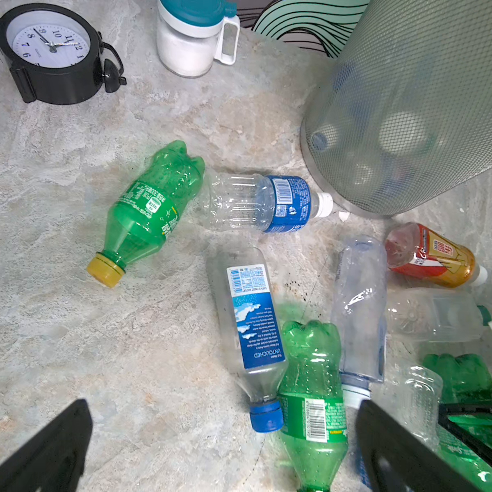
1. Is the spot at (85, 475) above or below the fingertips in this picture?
Below.
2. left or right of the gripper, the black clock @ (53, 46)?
Left.
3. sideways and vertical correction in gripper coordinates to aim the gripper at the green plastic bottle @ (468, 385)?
Right by 270 mm; down by 168 mm.
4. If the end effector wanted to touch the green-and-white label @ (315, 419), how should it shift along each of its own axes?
Right by 83 mm; down by 145 mm; forward by 94 mm.
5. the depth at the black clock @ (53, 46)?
321 mm.
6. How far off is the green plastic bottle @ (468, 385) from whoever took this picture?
301 mm.
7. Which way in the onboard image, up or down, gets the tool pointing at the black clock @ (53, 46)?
Up.
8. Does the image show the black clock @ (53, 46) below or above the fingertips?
Above.
